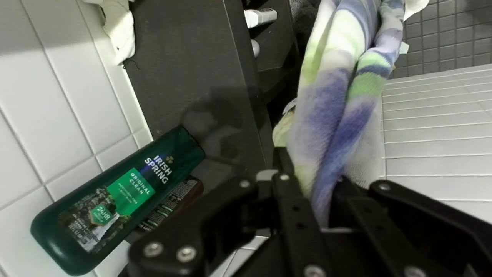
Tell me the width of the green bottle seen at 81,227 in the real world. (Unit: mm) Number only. 79
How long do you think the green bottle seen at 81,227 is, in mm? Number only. 231
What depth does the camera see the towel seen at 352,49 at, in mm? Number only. 135
